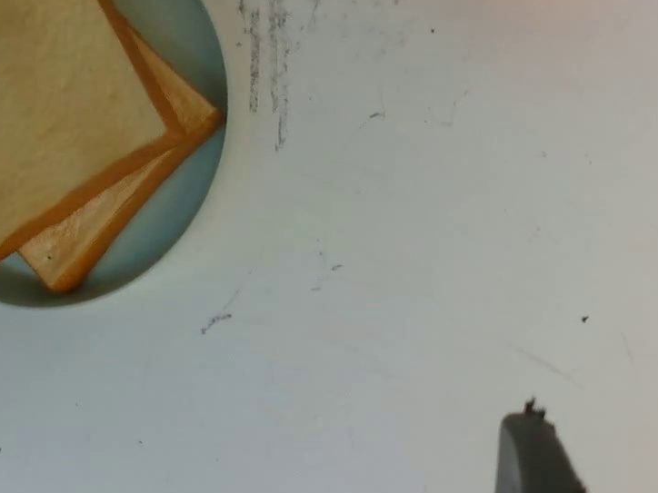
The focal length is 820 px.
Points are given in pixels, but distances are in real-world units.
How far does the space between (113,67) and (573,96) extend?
0.201m

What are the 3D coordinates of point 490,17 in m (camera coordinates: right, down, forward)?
(0.071, -0.101, 0.371)

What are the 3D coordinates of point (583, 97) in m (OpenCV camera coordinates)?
(0.108, -0.063, 0.360)

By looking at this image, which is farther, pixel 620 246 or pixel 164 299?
pixel 164 299

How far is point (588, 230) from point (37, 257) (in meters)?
0.250

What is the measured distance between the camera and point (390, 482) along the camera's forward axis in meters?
0.364

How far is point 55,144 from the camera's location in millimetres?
372

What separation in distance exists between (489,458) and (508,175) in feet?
0.404

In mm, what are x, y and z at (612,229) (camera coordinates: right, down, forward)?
(119, -7, 353)

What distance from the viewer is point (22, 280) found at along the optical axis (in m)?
0.402

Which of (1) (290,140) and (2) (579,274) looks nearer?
(2) (579,274)

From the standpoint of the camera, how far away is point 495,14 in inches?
14.59

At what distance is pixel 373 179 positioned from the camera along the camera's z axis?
1.235 ft

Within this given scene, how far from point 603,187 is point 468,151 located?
59 millimetres

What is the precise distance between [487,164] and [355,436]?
0.441ft

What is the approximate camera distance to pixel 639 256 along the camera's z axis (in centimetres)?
35.0

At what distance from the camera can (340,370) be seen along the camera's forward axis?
0.373 meters

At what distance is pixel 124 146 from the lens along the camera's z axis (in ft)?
1.188

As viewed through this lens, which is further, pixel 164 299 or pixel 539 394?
pixel 164 299

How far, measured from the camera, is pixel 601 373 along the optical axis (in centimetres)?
35.0
